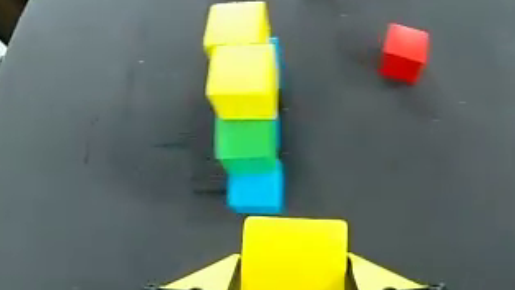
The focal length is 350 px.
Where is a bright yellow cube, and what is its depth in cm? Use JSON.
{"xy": [236, 22], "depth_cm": 18.8}
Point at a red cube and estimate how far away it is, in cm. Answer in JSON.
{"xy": [404, 54], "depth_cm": 24.2}
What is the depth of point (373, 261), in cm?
21.5
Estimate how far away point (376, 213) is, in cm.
22.7
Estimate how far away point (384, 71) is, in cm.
26.3
